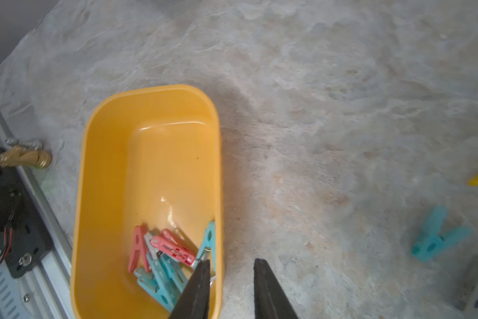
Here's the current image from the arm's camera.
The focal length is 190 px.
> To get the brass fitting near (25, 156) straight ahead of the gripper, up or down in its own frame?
down
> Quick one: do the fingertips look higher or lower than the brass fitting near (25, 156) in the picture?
lower
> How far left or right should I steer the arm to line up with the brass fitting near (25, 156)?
12.4 inches left
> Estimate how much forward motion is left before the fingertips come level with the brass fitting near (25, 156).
7.7 inches
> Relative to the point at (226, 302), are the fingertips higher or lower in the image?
higher
